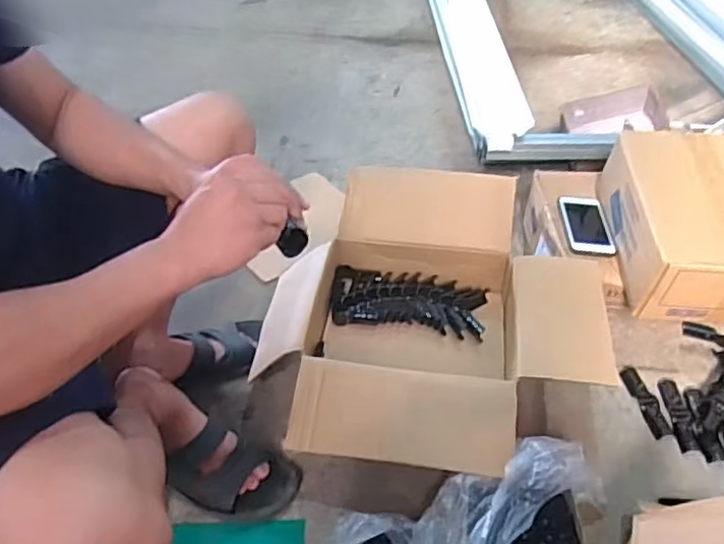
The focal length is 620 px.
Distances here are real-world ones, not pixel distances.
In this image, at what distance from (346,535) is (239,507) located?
0.167 m

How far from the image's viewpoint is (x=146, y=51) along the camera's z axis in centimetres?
207.8

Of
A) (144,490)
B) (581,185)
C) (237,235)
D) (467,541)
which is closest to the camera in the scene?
(144,490)

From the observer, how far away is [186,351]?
3.182ft

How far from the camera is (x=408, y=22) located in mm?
2142

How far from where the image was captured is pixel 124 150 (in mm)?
813

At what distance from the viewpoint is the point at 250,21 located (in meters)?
2.212

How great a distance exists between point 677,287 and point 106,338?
2.624 ft

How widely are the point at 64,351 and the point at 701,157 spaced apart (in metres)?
1.024

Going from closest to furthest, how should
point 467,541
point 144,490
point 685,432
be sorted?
point 144,490
point 467,541
point 685,432

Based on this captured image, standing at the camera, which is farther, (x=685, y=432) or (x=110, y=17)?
(x=110, y=17)

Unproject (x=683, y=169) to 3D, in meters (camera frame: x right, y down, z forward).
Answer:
(0.541, -0.173, 1.048)

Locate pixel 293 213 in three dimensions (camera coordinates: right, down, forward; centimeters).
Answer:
(-8.0, -6.9, 72.8)

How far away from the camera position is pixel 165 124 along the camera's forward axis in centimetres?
87.5

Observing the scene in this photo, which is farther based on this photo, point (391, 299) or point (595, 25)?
point (595, 25)

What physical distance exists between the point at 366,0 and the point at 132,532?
215.5 centimetres

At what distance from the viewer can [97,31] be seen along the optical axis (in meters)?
2.227

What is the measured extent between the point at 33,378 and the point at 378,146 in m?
1.194

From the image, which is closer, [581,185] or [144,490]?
[144,490]

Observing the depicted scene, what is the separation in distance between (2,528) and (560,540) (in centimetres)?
61.7

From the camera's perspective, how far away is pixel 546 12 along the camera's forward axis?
2.210 metres

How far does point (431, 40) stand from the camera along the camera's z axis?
1.997 m

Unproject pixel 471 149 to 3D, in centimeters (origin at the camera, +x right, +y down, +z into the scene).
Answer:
(27.5, -30.7, 156.9)
